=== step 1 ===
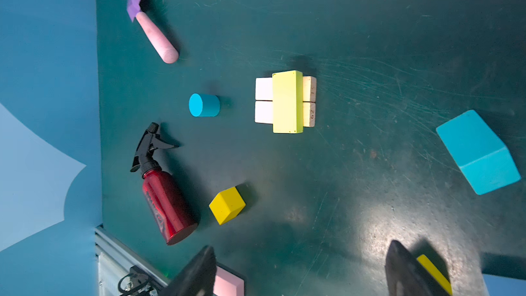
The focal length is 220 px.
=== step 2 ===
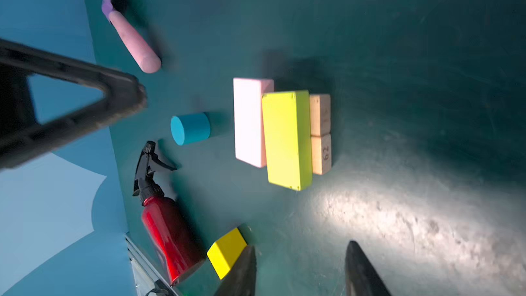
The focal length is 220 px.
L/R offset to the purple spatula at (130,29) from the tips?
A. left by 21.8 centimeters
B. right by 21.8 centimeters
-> A.
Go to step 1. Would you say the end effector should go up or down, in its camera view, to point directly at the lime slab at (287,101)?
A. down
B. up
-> B.
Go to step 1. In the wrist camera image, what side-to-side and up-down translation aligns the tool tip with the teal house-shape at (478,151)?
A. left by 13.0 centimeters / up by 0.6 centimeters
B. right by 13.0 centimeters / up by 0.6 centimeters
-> B.
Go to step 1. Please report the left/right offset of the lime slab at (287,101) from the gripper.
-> Left by 0.6 centimeters.
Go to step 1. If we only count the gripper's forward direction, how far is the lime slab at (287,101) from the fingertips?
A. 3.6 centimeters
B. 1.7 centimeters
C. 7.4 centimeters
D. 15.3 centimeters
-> D.
